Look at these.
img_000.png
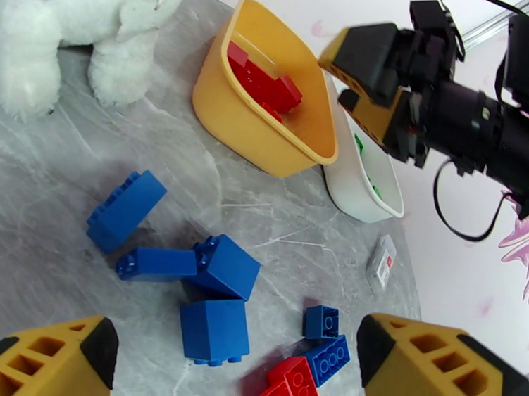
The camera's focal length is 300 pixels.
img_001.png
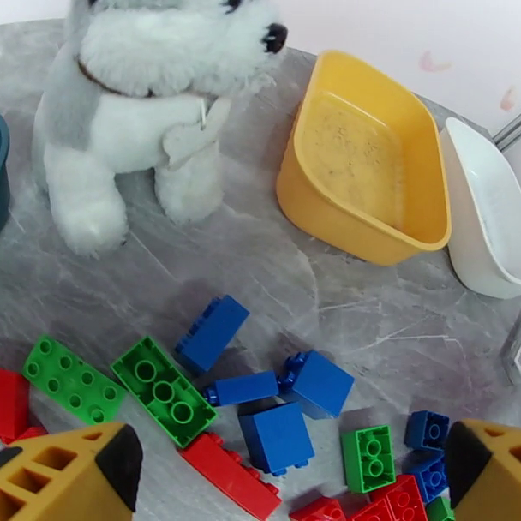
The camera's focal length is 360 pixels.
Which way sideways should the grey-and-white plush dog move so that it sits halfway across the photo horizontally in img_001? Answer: Right
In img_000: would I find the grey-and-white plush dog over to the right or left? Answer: Left
